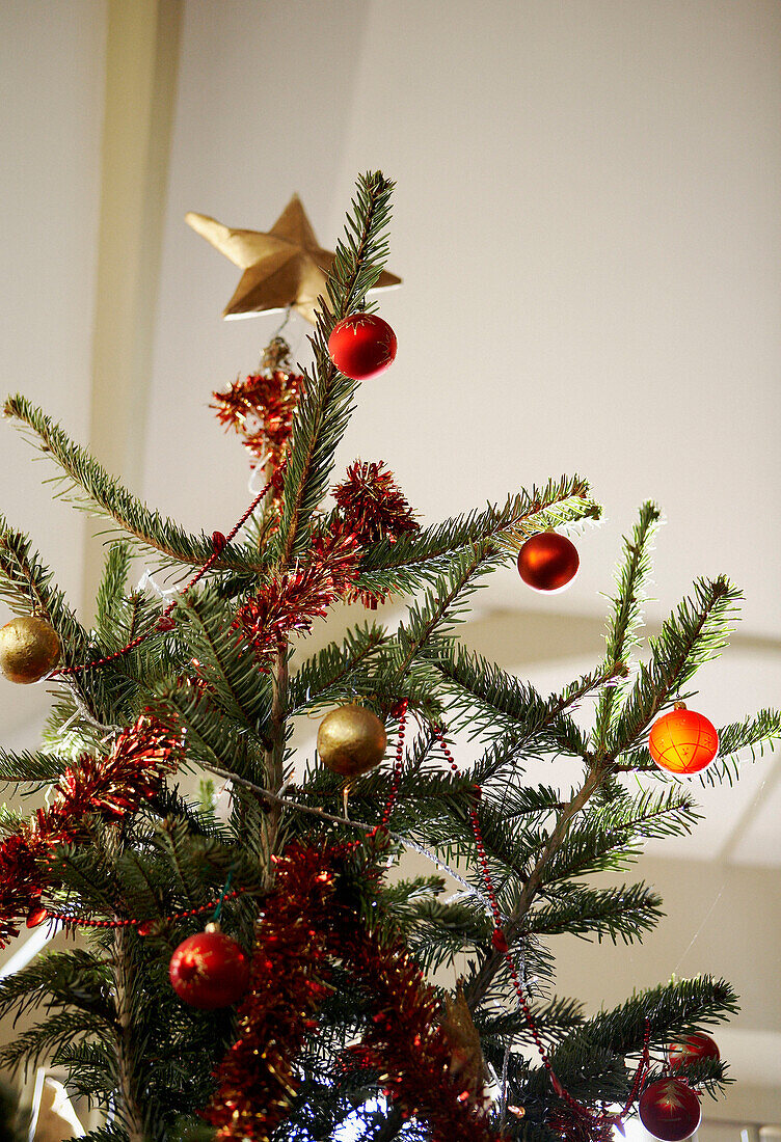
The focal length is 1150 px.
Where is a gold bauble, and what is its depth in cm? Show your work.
Location: (351, 740)
Opposite edges: (344, 777), (358, 706)
Size in the image = √((358 − 344)² + (777 − 706)²) = 72 px
Actual size ≈ 5.9 cm
Distance from the camera = focal length × actual size ÷ size in the image = 1150 × 5.9 ÷ 72 = 94.2 cm
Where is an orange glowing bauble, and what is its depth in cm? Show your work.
Location: (683, 741)
Opposite edges: (649, 737), (717, 746)
Size in the image = √((717 − 649)² + (746 − 737)²) = 69 px
Actual size ≈ 6.1 cm
Distance from the camera = focal length × actual size ÷ size in the image = 1150 × 6.1 ÷ 69 = 101.7 cm
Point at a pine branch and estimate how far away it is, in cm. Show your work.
Location: (326, 378)
Opposite edges: (283, 567), (378, 172)
Size in the image = √((378 − 283)² + (567 − 172)²) = 406 px
Actual size ≈ 36.7 cm
Distance from the camera = focal length × actual size ÷ size in the image = 1150 × 36.7 ÷ 406 = 104.0 cm
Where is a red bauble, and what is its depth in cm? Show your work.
Location: (209, 970)
Opposite edges: (188, 937), (231, 1004)
Size in the image = √((231 − 188)² + (1004 − 937)²) = 80 px
Actual size ≈ 5.8 cm
Distance from the camera = focal length × actual size ÷ size in the image = 1150 × 5.8 ÷ 80 = 83.4 cm
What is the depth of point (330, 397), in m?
1.041
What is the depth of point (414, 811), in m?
1.067
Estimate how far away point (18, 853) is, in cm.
96.8
